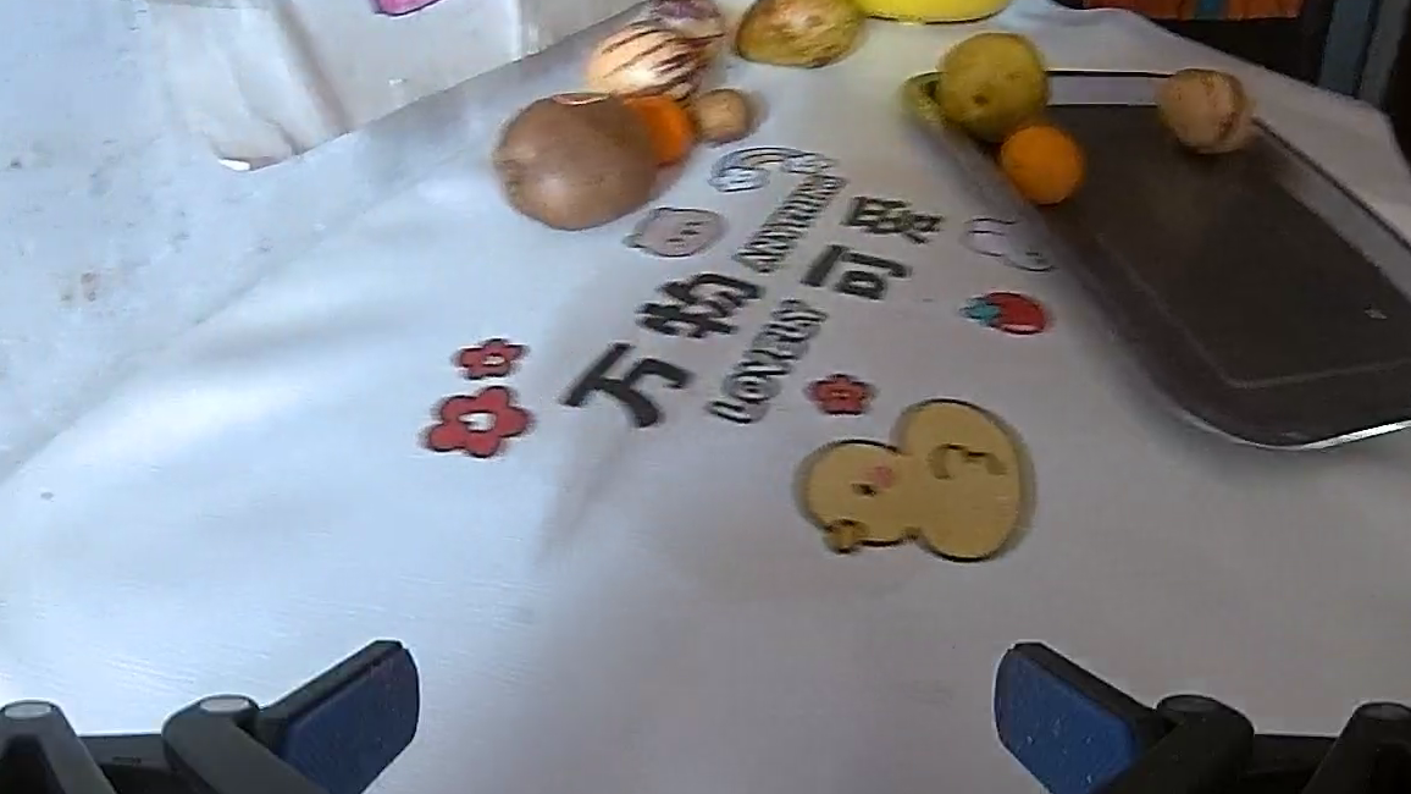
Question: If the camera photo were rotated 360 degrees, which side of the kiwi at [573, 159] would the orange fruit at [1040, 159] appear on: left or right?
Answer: Right

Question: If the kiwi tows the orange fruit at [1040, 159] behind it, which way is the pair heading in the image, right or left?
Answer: Left

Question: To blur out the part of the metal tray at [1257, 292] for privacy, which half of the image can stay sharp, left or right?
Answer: Left

